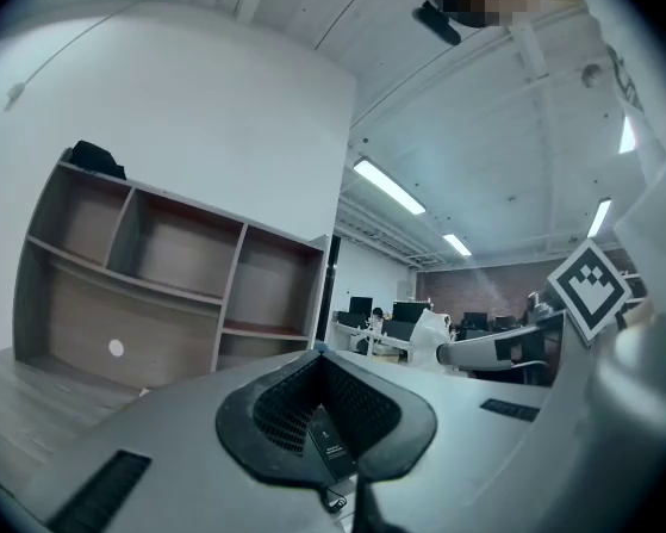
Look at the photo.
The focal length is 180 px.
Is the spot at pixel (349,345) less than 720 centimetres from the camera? Yes.
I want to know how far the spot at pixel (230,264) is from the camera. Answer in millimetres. 525
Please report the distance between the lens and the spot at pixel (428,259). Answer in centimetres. 499.4
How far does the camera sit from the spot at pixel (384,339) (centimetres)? 260.1
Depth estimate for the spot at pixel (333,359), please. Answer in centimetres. 9.6
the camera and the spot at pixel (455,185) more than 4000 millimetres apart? No.
